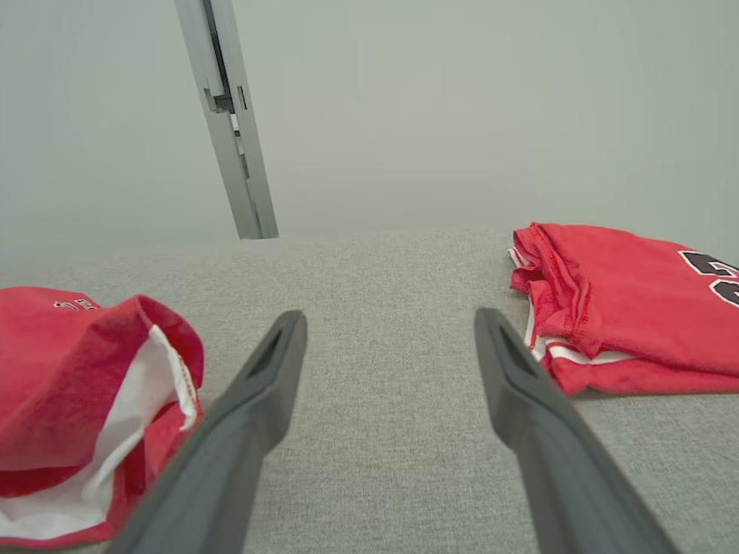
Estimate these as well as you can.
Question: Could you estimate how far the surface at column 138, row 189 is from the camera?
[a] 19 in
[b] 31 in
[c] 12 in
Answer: b

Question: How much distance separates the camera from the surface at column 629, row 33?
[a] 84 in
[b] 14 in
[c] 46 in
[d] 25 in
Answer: d

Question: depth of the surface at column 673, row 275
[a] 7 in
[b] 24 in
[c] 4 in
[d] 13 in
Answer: d

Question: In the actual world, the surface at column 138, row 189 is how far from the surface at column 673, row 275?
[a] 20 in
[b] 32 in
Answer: b

